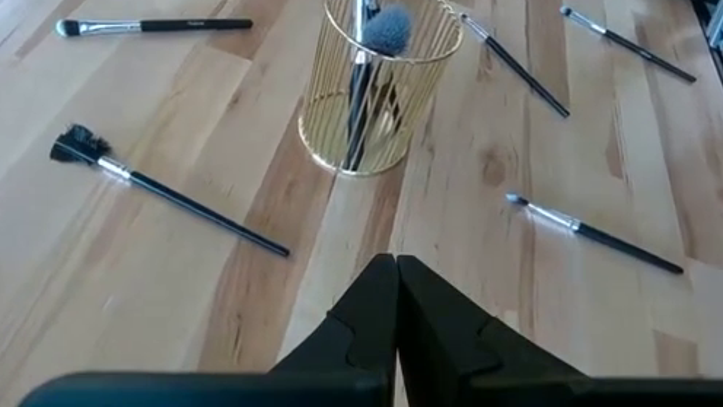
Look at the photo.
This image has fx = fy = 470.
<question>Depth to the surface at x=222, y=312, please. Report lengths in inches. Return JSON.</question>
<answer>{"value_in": 10}</answer>
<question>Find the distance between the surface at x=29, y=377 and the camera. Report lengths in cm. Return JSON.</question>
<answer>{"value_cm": 21}</answer>
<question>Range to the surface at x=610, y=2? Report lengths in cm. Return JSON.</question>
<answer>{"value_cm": 55}</answer>
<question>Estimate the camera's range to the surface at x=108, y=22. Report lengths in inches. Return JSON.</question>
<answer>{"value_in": 13}</answer>
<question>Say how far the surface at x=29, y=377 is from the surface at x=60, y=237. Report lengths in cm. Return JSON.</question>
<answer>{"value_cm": 7}</answer>
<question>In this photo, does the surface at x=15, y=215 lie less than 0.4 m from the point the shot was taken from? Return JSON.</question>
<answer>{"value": true}</answer>
